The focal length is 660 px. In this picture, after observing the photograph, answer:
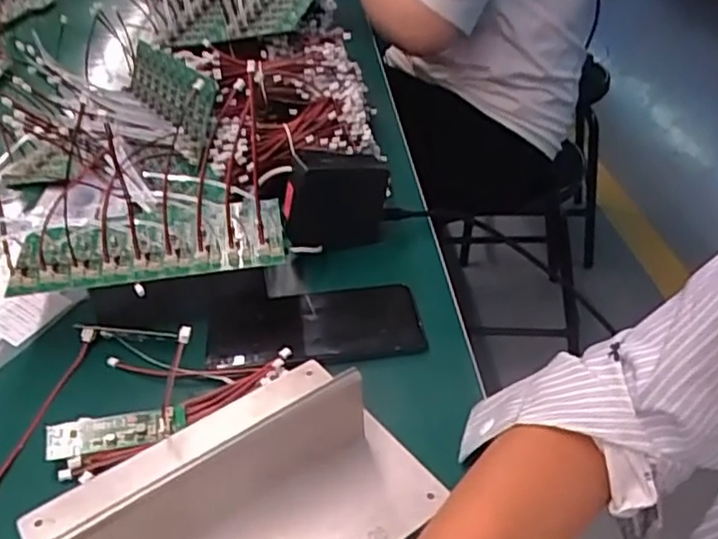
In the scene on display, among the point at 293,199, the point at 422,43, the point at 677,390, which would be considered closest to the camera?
the point at 677,390

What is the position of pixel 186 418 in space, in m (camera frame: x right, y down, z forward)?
(-0.111, 0.095, 0.418)

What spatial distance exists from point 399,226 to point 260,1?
1.044 feet

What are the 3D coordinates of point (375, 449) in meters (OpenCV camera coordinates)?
(0.010, 0.108, 0.396)

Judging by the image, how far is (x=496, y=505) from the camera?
0.327m

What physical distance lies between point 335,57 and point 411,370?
35.1 centimetres

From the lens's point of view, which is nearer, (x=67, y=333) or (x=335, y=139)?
(x=67, y=333)

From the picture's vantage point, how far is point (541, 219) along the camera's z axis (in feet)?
4.727

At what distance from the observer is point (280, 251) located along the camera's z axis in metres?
0.473

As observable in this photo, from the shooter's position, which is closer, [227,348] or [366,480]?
[366,480]

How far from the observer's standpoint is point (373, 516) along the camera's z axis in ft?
1.164

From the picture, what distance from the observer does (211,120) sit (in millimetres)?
607

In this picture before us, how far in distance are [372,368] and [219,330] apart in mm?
120

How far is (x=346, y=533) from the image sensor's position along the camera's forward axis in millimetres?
349

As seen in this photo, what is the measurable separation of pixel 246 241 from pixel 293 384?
0.373ft

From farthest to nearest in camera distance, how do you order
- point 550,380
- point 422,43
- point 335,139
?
point 422,43 > point 335,139 > point 550,380

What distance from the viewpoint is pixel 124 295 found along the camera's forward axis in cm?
48.4

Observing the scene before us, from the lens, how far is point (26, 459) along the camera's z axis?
0.398m

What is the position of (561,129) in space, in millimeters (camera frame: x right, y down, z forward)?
(327, -226, 1080)

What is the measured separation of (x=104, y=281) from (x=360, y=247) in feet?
0.691

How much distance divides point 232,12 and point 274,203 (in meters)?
0.278

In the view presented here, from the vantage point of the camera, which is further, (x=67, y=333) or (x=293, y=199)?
(x=293, y=199)

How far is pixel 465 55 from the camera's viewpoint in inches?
37.47
